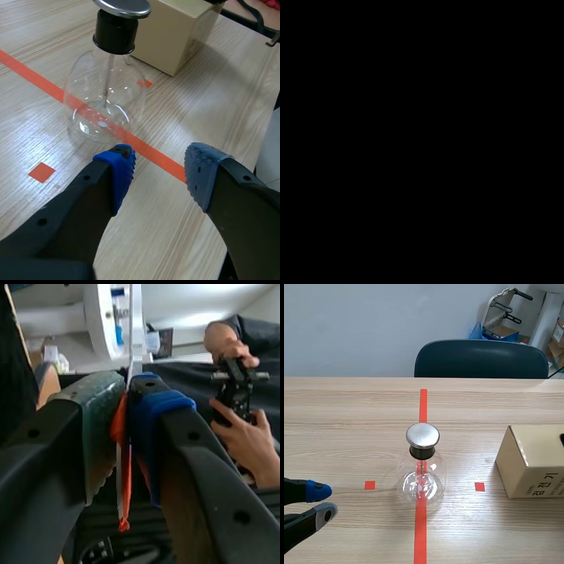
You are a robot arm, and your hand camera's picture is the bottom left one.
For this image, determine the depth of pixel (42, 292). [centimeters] 234.0
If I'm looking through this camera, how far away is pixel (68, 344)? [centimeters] 242.3
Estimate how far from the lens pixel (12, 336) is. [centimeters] 18.8
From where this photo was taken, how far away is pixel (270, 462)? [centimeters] 74.9
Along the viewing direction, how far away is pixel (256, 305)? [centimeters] 283.1
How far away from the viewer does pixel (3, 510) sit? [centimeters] 6.9
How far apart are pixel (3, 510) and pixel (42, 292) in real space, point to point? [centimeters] 246.0
